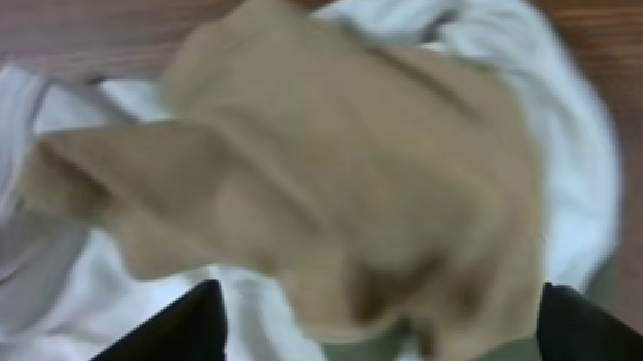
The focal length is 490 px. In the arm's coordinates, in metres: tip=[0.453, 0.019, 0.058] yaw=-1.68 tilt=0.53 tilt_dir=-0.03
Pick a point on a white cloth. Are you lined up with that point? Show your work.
White cloth: at (32, 296)
Where the gripper would land: (397, 279)
Error right in the image ~ -0.115 m
Error up in the image ~ -0.013 m
Image right, in the arm's axes = (cos(yaw), sin(yaw)) = (cos(-1.68), sin(-1.68)) = (-0.109, -0.994)
Image up, in the arm's axes = (-sin(yaw), cos(yaw)) = (0.994, -0.109)
Move = error right * image right + error up * image up = -0.115 * (-0.109, -0.994) + (-0.013) * (0.994, -0.109) = (0.000, 0.116) m
New position = tip + move = (0.453, 0.019) + (0.000, 0.116) = (0.453, 0.135) m
Distance to move = sqrt(0.000**2 + 0.116**2) = 0.116 m
Lined up (within 0.02 m)? 0.116 >= 0.02, so no
